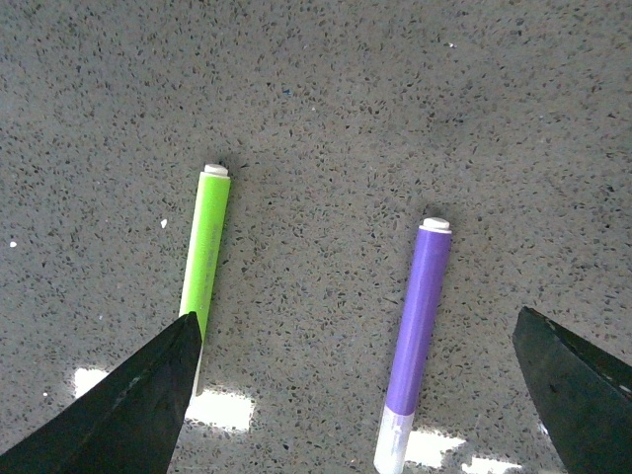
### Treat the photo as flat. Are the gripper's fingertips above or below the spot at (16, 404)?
Above

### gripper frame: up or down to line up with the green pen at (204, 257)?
Down

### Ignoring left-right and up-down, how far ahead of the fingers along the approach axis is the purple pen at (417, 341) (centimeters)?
6.3cm

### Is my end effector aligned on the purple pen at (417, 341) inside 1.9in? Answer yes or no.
No

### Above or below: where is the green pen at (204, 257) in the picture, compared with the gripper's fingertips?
Above

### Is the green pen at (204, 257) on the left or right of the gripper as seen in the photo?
Left

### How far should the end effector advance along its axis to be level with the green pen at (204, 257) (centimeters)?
9.0cm

